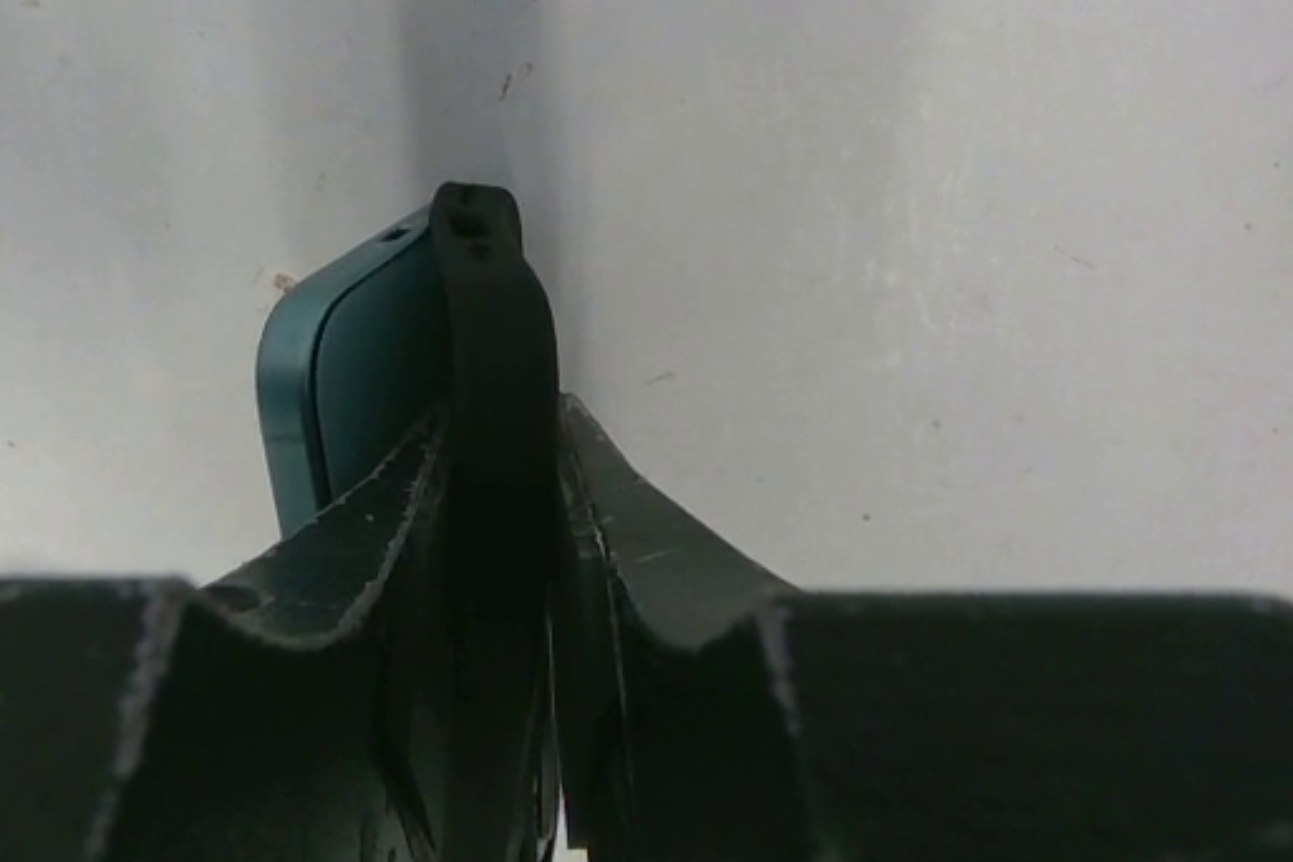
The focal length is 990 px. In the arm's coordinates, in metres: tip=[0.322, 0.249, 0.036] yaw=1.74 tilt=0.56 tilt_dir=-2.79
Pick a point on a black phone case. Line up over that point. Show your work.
Black phone case: pixel (492, 326)
Spot straight below the gripper: (500, 418)
Gap right in the picture ~ 0.000 m
Gap up in the picture ~ 0.020 m
Picture right, in the arm's axes = (cos(yaw), sin(yaw)) = (cos(1.74), sin(1.74)) = (-0.168, 0.986)
Picture up, in the arm's axes = (-sin(yaw), cos(yaw)) = (-0.986, -0.168)
Move = gap right * picture right + gap up * picture up = 0.000 * (-0.168, 0.986) + 0.020 * (-0.986, -0.168) = (-0.020, -0.003) m
Goal = tip + move = (0.322, 0.249) + (-0.020, -0.003) = (0.302, 0.246) m
Distance to move = sqrt((-0.020)**2 + (-0.003)**2) = 0.02022 m
Lined up to begin with (within 0.02 m)? 0.02022 >= 0.02, so no
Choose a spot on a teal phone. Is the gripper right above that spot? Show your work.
Teal phone: pixel (341, 356)
Spot straight below the gripper: (500, 418)
Gap right in the picture ~ -0.019 m
Gap up in the picture ~ 0.016 m
Picture right, in the arm's axes = (cos(yaw), sin(yaw)) = (cos(1.74), sin(1.74)) = (-0.168, 0.986)
Picture up, in the arm's axes = (-sin(yaw), cos(yaw)) = (-0.986, -0.168)
Move = gap right * picture right + gap up * picture up = -0.019 * (-0.168, 0.986) + 0.016 * (-0.986, -0.168) = (-0.013, -0.021) m
Goal = tip + move = (0.322, 0.249) + (-0.013, -0.021) = (0.309, 0.228) m
Distance to move = sqrt((-0.013)**2 + (-0.021)**2) = 0.025 m
Lined up (within 0.02 m)? 0.025 >= 0.02, so no
